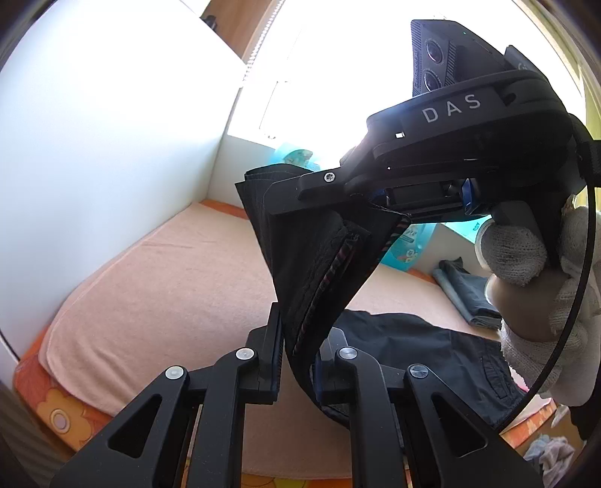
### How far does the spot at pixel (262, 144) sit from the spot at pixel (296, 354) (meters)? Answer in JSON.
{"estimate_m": 0.572}

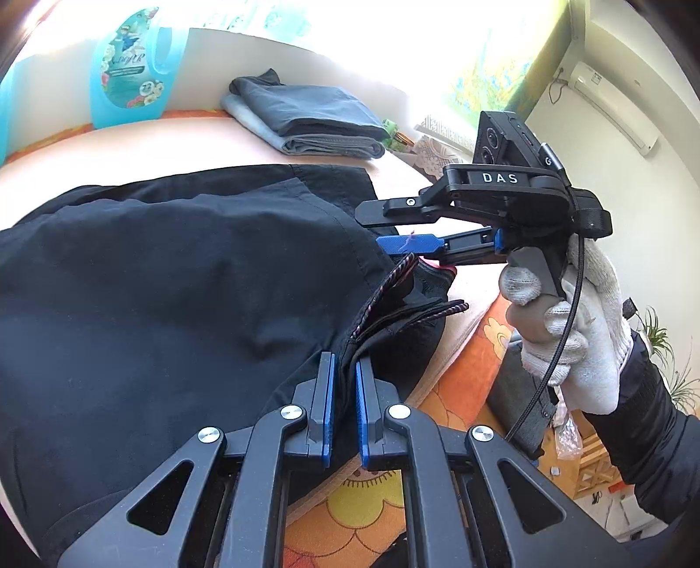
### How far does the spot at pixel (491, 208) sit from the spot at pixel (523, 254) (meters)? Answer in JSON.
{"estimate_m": 0.048}

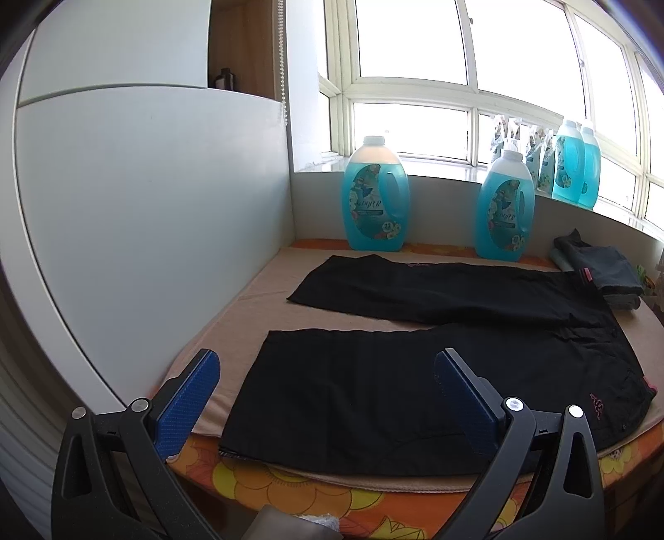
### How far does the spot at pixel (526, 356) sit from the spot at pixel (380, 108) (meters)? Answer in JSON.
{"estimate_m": 1.337}

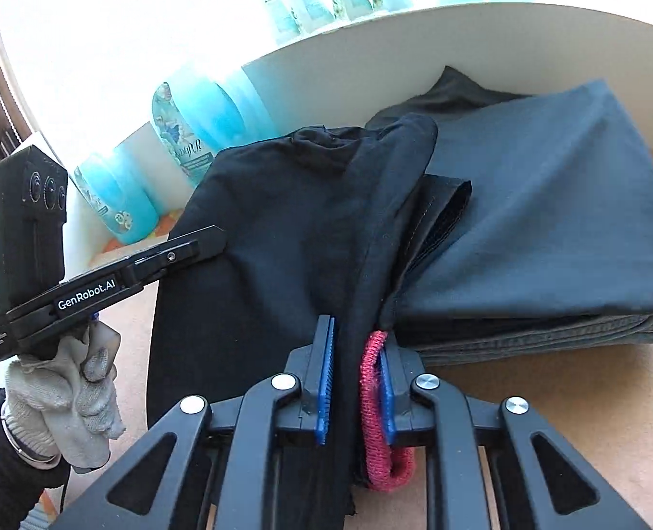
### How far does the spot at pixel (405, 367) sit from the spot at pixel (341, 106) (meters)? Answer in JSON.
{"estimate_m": 0.312}

